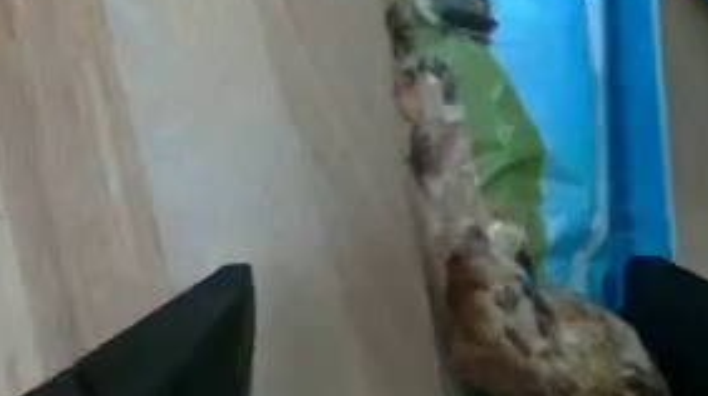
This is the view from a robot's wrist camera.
Give me the direct distance from point <232, 369> to the near-edge bar at <531, 161>. [inches] -> Measured point to point, point <232, 369> and the near-edge bar at <531, 161> are 1.6 in apart.
Please compute the straight-line distance between point <209, 244> and point <1, 224>. [inches] -> The straight-line distance between point <209, 244> and point <1, 224> is 1.3 in.
Point <485, 259> — depth in inches? -> Seen from the camera, point <485, 259> lies at a depth of 3.4 in.
How big is the depth gap between point <1, 224> and the near-edge bar at <531, 161> in inches? -> Point <1, 224> is farther from the camera than the near-edge bar at <531, 161> by 1.3 in.
How far is point <194, 389> from where the picture was taken in inches? -> In camera coordinates, point <194, 389> has a depth of 3.2 in.
